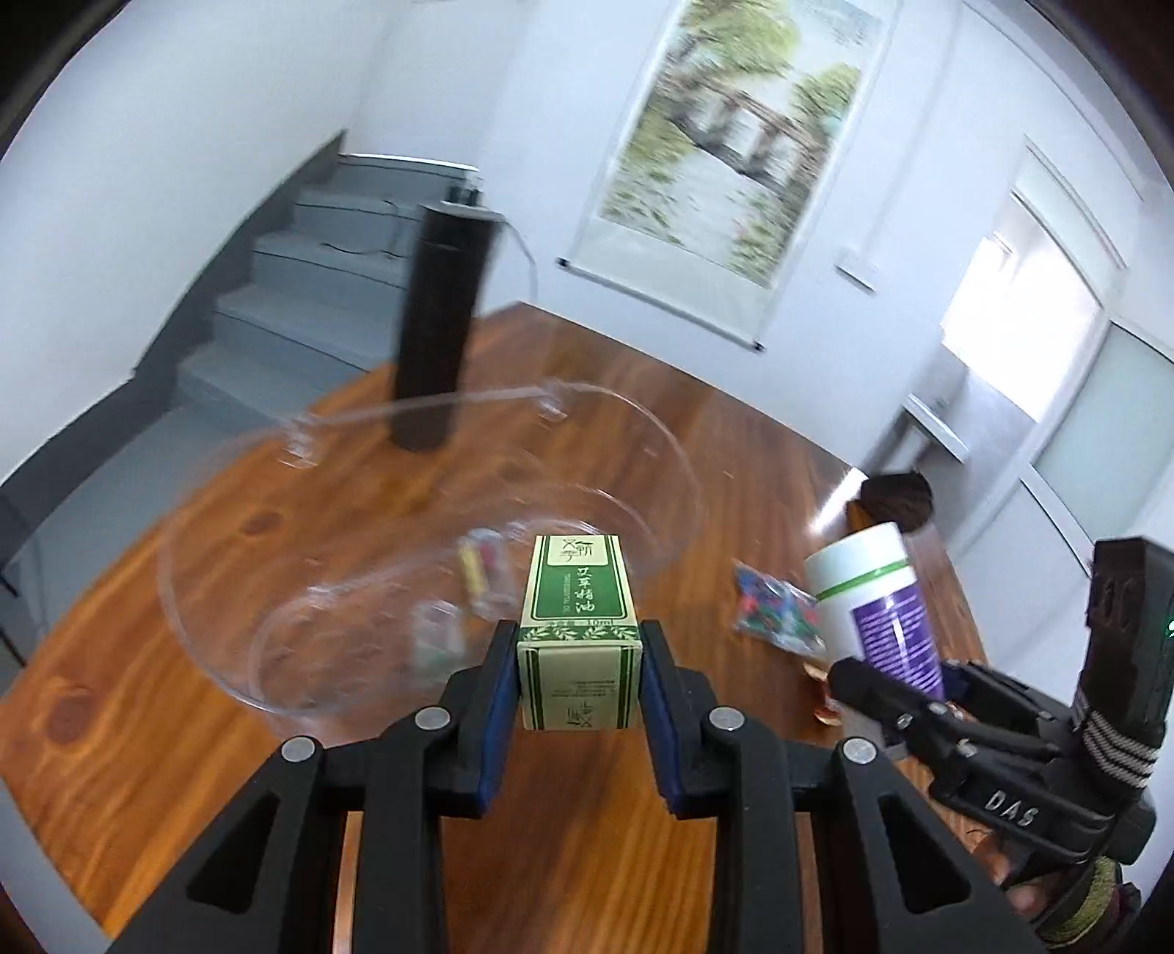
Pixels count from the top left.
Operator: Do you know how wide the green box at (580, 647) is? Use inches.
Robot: 1.1
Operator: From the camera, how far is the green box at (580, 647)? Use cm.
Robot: 9.7
